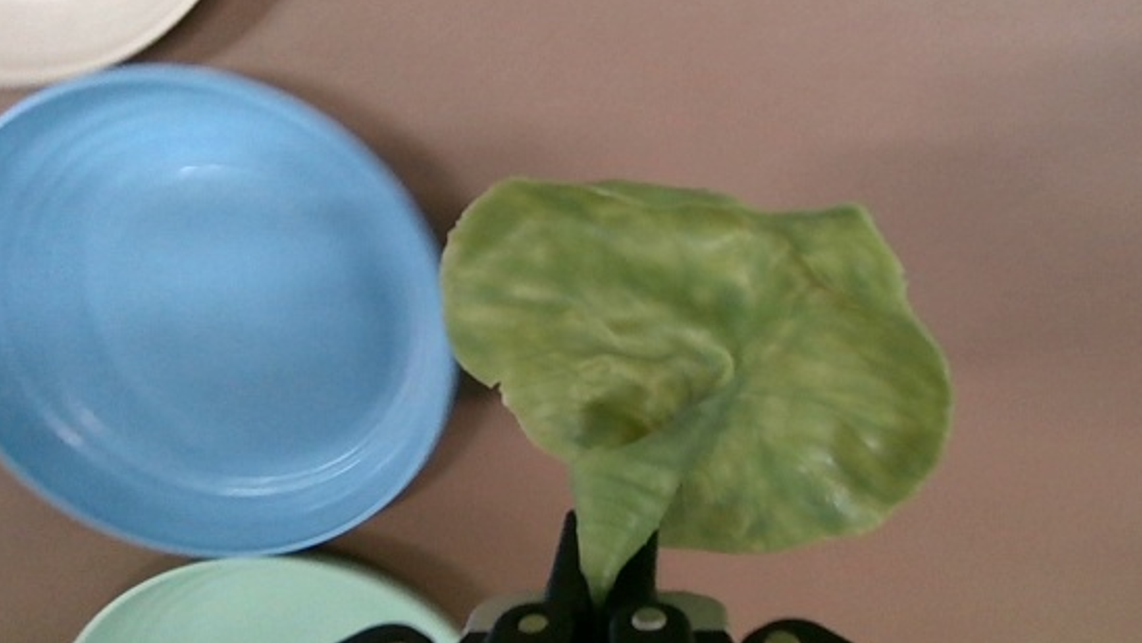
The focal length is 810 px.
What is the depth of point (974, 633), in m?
0.380
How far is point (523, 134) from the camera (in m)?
0.311
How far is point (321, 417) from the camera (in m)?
0.336
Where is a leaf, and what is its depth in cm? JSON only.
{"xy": [731, 373], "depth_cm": 13.7}
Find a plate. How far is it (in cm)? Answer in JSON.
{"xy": [227, 367], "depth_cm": 33.2}
